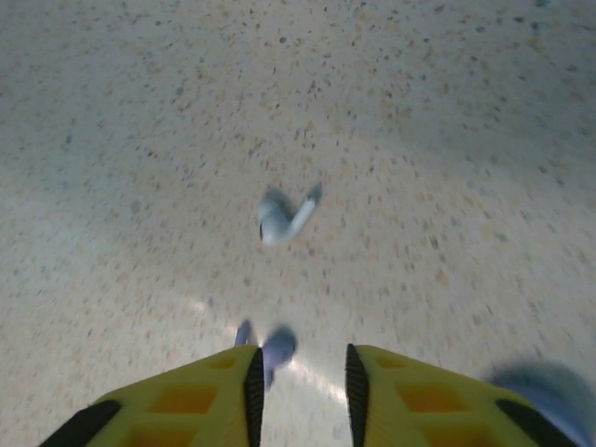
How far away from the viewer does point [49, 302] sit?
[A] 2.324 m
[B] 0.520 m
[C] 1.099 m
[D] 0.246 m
D
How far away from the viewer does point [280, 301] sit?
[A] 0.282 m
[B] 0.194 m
B
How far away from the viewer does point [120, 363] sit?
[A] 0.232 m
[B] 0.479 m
A
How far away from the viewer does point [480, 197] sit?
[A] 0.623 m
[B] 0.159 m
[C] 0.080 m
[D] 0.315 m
B
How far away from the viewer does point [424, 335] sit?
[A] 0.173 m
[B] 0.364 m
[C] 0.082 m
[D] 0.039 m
A
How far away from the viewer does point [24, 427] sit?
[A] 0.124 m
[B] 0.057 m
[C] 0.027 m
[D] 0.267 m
D
